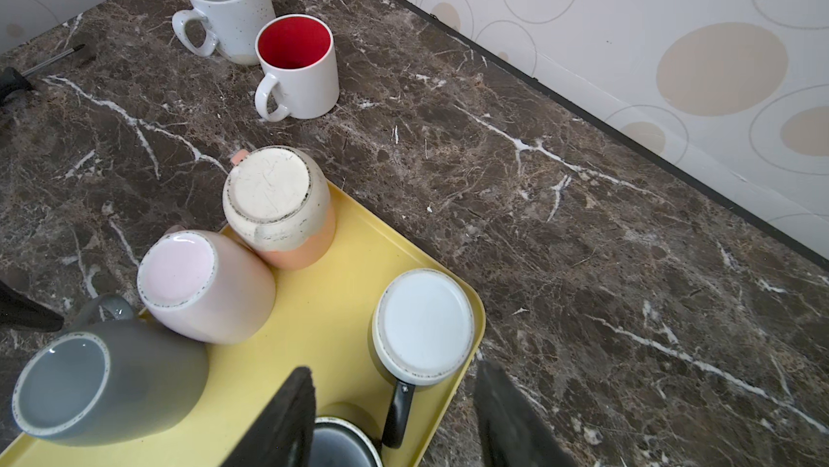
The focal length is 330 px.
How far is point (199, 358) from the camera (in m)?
0.279
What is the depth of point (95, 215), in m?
0.350
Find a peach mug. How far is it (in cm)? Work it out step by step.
Position in the image: (278, 207)
Opposite edges: (225, 216), (330, 200)
Size in pixels = √((330 - 225)² + (216 - 200)²) = 106 px
Real size ≈ 8.4 cm
Depth = focal length × real size / size in pixels = 330 × 8.4 / 106 = 26.2 cm
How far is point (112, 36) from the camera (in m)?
0.459
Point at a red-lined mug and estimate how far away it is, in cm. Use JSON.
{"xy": [294, 45], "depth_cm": 40.2}
